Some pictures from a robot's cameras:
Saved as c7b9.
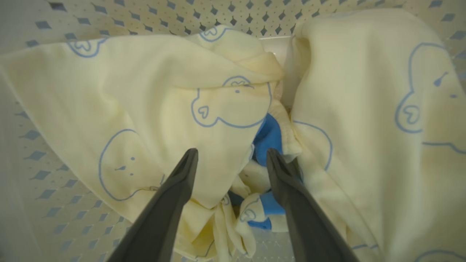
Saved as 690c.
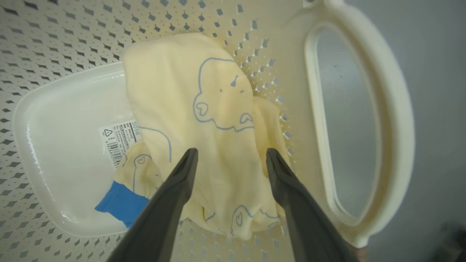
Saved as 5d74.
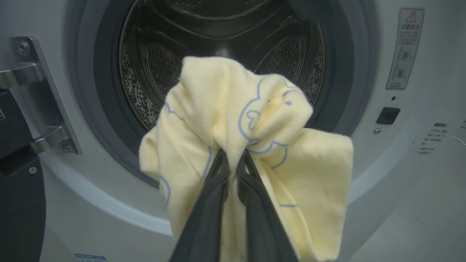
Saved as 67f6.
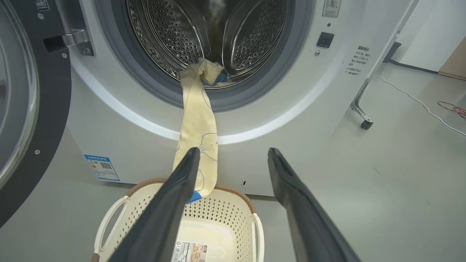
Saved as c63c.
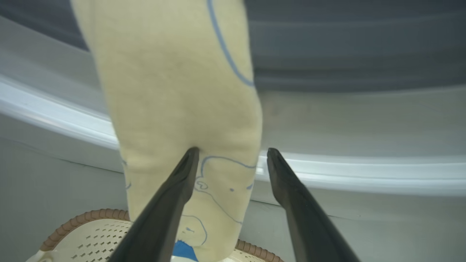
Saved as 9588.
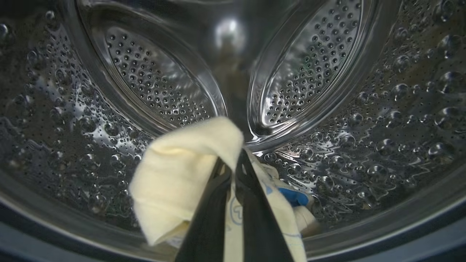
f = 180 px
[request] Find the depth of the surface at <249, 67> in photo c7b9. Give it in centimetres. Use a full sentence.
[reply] The surface at <249, 67> in photo c7b9 has a depth from the camera of 16.9 cm.
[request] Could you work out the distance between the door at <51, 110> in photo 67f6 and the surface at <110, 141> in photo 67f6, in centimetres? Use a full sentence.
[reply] Between the door at <51, 110> in photo 67f6 and the surface at <110, 141> in photo 67f6, the distance is 16.3 cm.
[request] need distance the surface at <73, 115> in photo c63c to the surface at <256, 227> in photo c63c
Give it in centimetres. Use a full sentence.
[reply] A string stretched from the surface at <73, 115> in photo c63c to the surface at <256, 227> in photo c63c would measure 34.1 cm.
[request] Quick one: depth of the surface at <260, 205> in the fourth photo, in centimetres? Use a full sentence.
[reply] The camera sees the surface at <260, 205> in the fourth photo at a depth of 55.7 cm.
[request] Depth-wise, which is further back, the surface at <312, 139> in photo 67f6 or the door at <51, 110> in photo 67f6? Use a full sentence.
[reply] From the camera's viewpoint, the farther of the surface at <312, 139> in photo 67f6 and the door at <51, 110> in photo 67f6 is the surface at <312, 139> in photo 67f6.
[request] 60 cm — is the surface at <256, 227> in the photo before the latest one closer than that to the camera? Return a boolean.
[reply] true
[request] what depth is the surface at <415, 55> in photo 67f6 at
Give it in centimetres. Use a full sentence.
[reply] Looking through the camera, the surface at <415, 55> in photo 67f6 is about 223.3 cm away.
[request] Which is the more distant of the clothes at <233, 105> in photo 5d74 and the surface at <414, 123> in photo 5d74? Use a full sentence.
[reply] Of the clothes at <233, 105> in photo 5d74 and the surface at <414, 123> in photo 5d74, the more distant from the viewpoint is the surface at <414, 123> in photo 5d74.
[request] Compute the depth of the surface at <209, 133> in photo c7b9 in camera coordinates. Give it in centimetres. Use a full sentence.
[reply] The surface at <209, 133> in photo c7b9 is at a depth of 16.9 cm.
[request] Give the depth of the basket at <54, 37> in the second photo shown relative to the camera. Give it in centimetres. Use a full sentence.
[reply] The depth at the basket at <54, 37> in the second photo shown is 11.6 cm.
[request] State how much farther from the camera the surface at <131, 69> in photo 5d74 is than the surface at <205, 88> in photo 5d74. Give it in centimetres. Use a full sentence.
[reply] Seen from the camera, the surface at <131, 69> in photo 5d74 lies further off than the surface at <205, 88> in photo 5d74 by about 16.2 cm.
